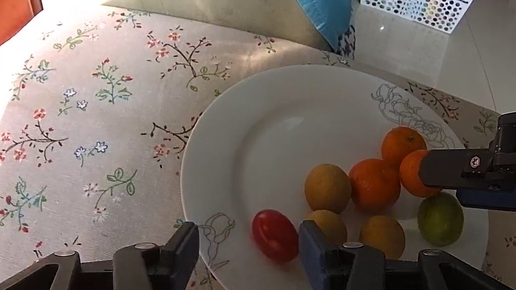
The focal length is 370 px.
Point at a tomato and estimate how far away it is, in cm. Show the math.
Position in the image: (275, 235)
Opposite edges: (260, 212), (291, 260)
Span in the image = √((291 − 260)² + (260 − 212)²) = 57 px
Real span ≈ 3.1 cm
Distance from the camera = focal length × real span ÷ span in the image = 370 × 3.1 ÷ 57 = 20.1 cm
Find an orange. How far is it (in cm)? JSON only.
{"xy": [374, 178], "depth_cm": 20.3}
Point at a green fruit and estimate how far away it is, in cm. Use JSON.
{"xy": [440, 217], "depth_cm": 18.7}
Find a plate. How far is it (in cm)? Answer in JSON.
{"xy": [254, 146], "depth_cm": 23.8}
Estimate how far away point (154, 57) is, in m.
0.293
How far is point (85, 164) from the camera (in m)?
0.223
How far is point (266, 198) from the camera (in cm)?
21.6
